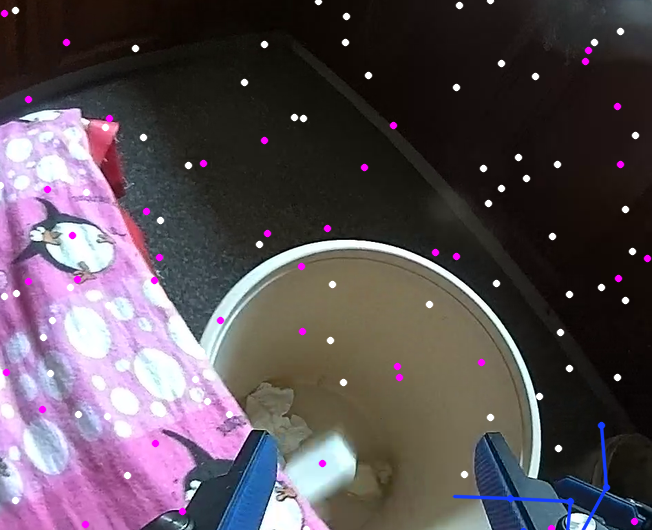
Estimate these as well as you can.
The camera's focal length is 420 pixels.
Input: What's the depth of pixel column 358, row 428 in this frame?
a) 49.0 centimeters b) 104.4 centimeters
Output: a) 49.0 centimeters
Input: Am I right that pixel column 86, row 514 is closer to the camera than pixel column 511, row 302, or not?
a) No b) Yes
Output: b) Yes
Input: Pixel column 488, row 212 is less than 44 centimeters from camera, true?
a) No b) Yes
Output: a) No
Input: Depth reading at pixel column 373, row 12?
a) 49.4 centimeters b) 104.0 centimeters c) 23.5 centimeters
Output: b) 104.0 centimeters
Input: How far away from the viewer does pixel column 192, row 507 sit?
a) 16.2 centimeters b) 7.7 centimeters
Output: b) 7.7 centimeters
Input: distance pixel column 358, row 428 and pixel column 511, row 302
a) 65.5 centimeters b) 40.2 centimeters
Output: a) 65.5 centimeters
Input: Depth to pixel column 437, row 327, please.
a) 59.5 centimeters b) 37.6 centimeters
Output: b) 37.6 centimeters
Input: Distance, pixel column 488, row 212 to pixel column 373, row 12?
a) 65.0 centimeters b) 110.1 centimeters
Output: a) 65.0 centimeters
